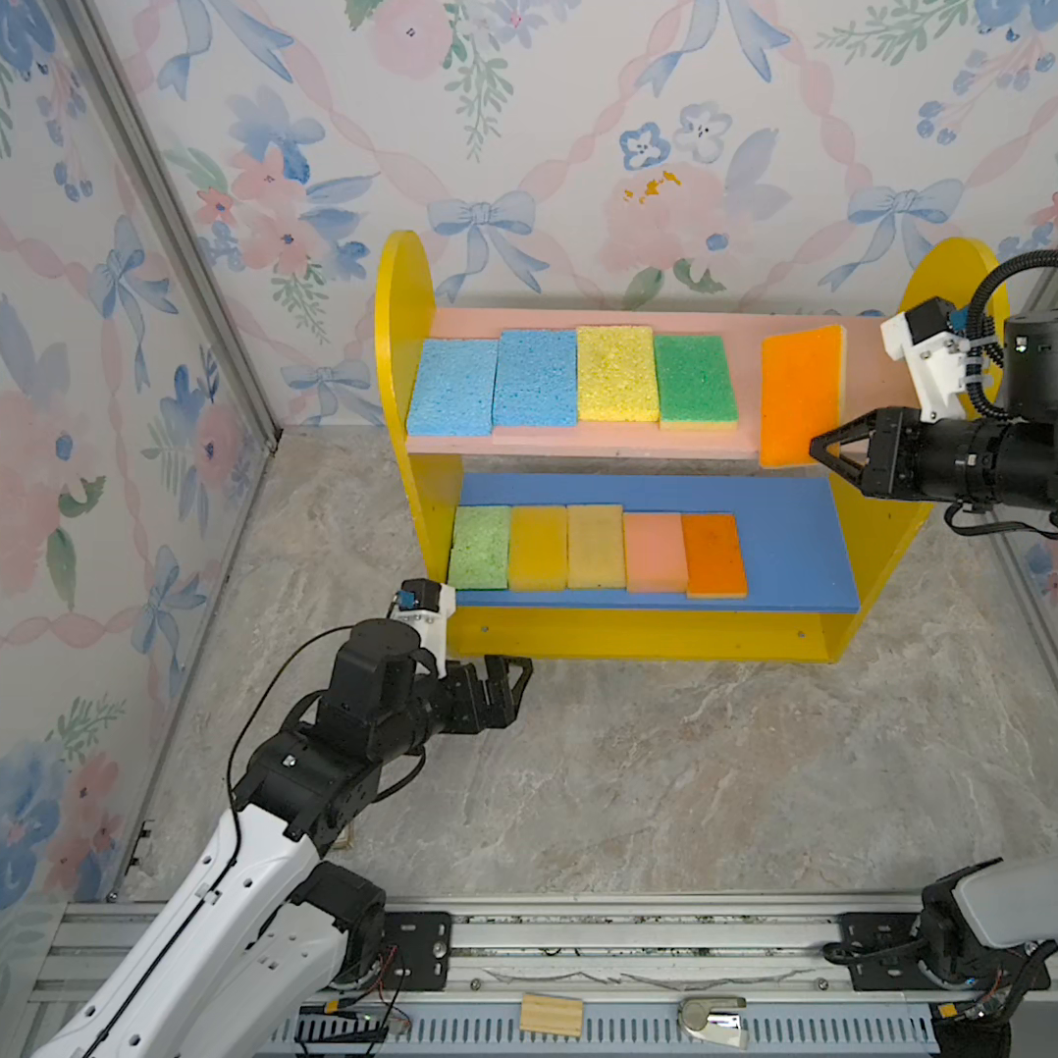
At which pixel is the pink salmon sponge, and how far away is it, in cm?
(657, 552), 87.0 cm
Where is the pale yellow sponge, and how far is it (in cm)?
(595, 532), 89.8 cm
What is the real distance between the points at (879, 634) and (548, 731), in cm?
46.7
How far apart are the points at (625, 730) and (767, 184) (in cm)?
71.9
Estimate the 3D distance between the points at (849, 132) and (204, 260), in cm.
86.3
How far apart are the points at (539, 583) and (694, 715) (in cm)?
26.8
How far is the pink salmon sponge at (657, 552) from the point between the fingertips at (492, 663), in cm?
23.6
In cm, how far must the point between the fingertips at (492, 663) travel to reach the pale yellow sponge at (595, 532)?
21.3
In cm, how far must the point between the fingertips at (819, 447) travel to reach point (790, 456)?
2.4
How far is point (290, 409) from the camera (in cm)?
124.2
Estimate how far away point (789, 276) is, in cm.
105.0
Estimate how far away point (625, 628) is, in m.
0.984
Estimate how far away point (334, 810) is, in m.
0.528
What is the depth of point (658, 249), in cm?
102.2
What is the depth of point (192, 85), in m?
0.849
